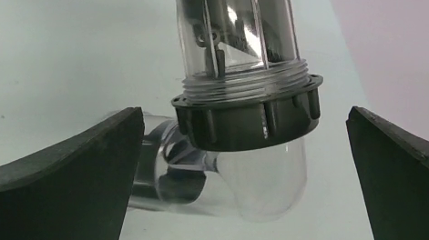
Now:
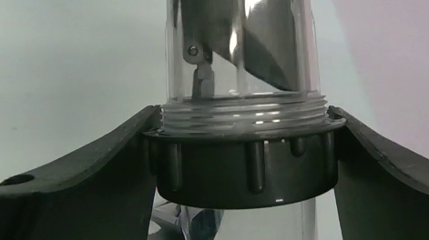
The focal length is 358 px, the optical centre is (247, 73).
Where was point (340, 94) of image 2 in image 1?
[338, 85]
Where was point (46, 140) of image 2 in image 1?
[37, 129]
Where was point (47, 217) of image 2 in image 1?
on the gripper
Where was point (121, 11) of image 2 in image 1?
[113, 0]
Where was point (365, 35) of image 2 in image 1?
[362, 26]
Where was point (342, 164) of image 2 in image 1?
on the gripper
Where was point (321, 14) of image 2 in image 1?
[317, 5]
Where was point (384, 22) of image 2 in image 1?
[381, 12]
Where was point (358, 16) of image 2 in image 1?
[354, 8]
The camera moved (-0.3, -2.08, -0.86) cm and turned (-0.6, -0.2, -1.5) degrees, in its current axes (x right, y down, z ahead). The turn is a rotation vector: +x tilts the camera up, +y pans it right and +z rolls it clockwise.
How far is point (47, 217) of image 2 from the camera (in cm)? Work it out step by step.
Same point in image 1: it moves with the camera, so can't triangulate
Depth ≈ 6.1 cm
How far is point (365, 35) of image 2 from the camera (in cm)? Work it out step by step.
Same point in image 1: (362, 26)
Lens distortion: small
Without the rotation = (362, 26) rotated by (0.6, 0.2, 1.5) degrees = (365, 25)
Disparity in y = 25 − 35 = -10 px
Pixels from centre = 25 − 73 = -48 px
Depth = (focal length × move down − pixels from centre × move ahead) ÷ disparity = (358 × (-2.08) − (-48) × (-0.86)) ÷ (-10) = (-744.64 − 41.28) ÷ (-10) = -785.92 ÷ (-10) = 78.6 cm
